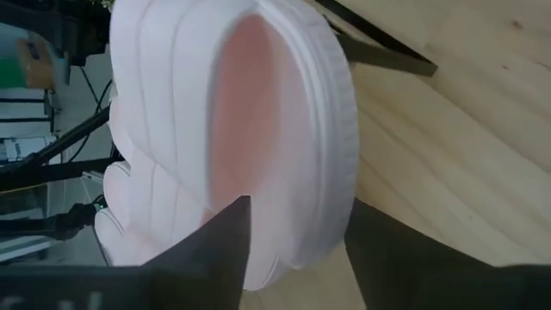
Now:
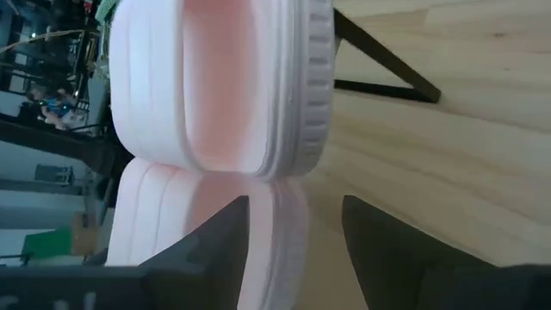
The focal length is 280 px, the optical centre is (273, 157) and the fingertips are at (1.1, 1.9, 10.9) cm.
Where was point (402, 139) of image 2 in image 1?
[388, 101]
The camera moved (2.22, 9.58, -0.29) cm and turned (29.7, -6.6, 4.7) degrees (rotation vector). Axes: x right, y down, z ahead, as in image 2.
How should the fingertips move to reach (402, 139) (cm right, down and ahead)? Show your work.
In image 1: (388, 101)
Lens distortion: small
With the camera's turn undone = (388, 101) rotated by (-29.7, 6.6, -4.7) degrees = (433, 239)
Shift in y = 239 - 139 = 100 px
Pixels from centre = 239 - 157 = 82 px
Depth = (focal length * move down - pixels from centre * move ahead) / shift = (280 * 9.58 - 82 * (-0.29)) / 100 = (2682.4 - (-23.78)) / 100 = 2706.18 / 100 = 27.1 cm
Right of the camera: about 12.6 cm
Down from the camera: about -1.8 cm
From the fingertips = (right, down, depth) - fingertips = (12.6, -1.8, 27.1) - (1.1, 1.9, 10.9) = (11.5, -3.7, 16.2) cm
Is that point where the fingertips would close? no
